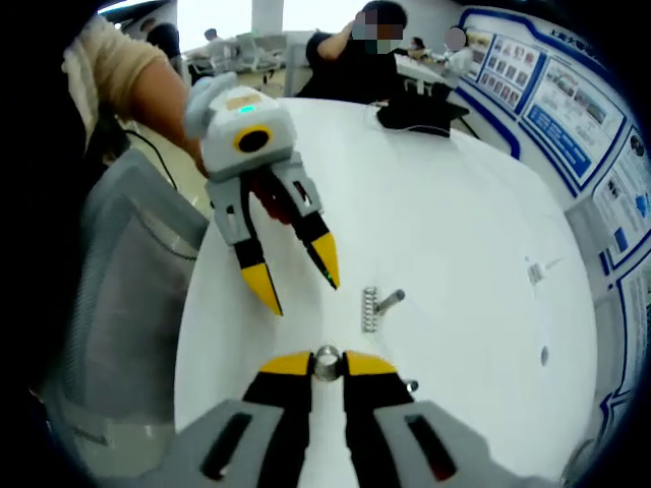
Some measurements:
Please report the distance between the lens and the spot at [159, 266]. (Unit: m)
0.232 meters.
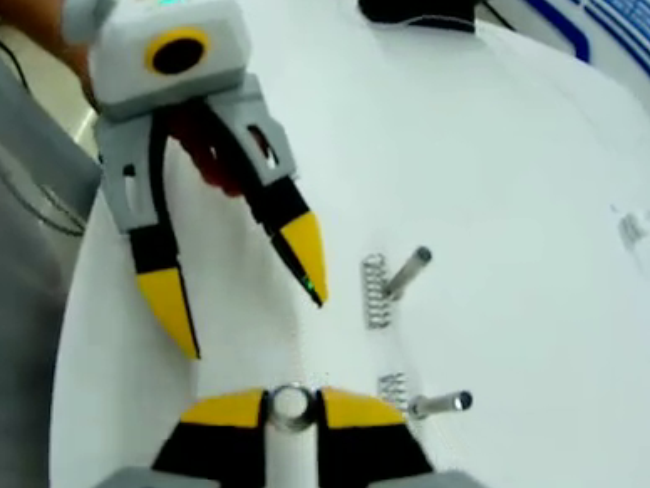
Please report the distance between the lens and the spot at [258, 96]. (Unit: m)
0.177 meters.
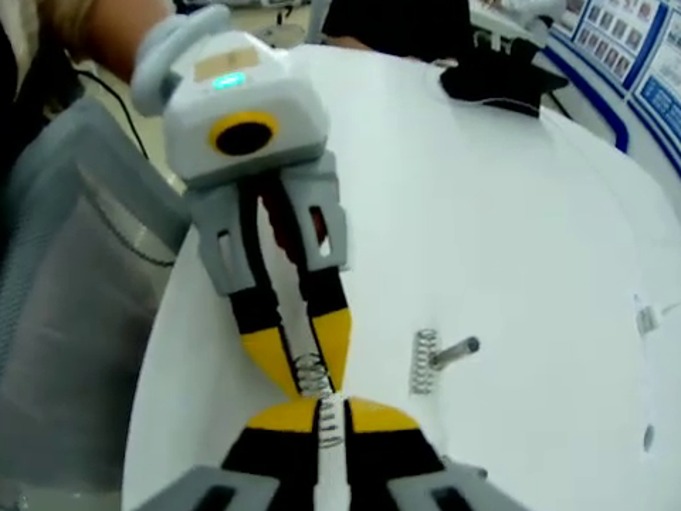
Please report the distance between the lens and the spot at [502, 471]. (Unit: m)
0.173 meters.
